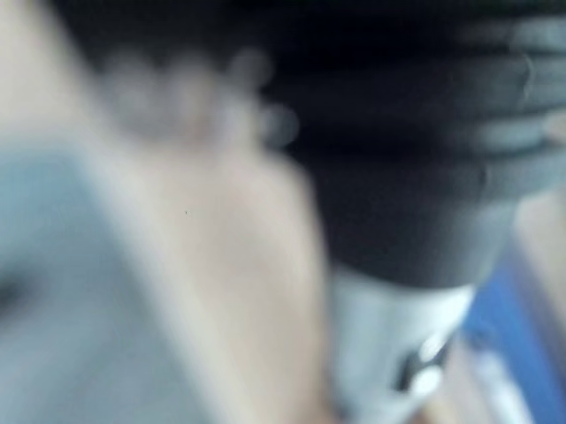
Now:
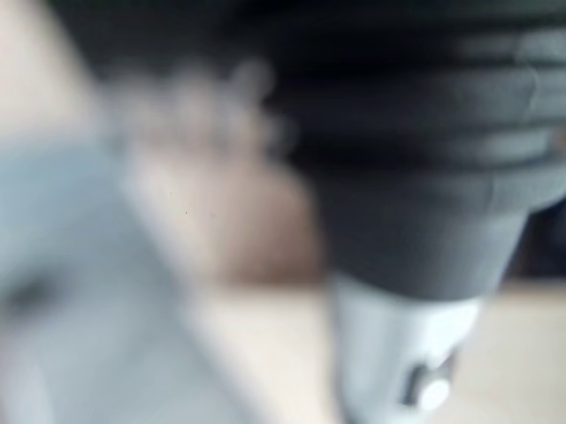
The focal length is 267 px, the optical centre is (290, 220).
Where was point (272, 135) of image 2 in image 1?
moved
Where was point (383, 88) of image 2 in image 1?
on the gripper
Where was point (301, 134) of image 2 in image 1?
on the gripper
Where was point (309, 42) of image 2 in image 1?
on the gripper
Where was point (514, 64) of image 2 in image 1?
on the gripper
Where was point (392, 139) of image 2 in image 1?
on the gripper
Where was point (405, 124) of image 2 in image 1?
on the gripper
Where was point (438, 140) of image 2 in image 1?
on the gripper
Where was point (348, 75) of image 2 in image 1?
on the gripper
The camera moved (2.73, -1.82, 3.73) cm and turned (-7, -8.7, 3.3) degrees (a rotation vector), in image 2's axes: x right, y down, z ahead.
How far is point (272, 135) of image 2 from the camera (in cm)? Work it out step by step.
In image 1: it moved, so can't triangulate
Depth by eye ≈ 7.8 cm
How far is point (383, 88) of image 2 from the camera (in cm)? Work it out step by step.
In image 1: it moves with the camera, so can't triangulate
Depth by eye ≈ 6.0 cm
